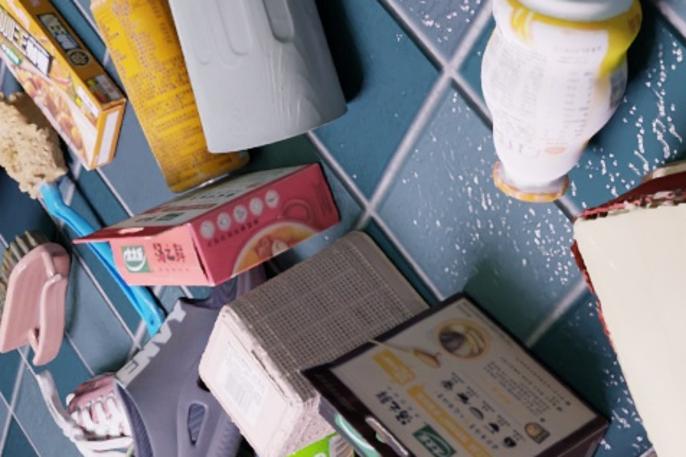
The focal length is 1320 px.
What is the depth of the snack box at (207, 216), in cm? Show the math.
Opposite edges: (118, 272), (328, 183)
Actual span ≈ 14.4 cm
Span in pixels = √((328 − 118)² + (272 − 183)²) = 228 px
Depth = focal length × actual span ÷ span in pixels = 1320 × 14.4 ÷ 228 = 83.4 cm
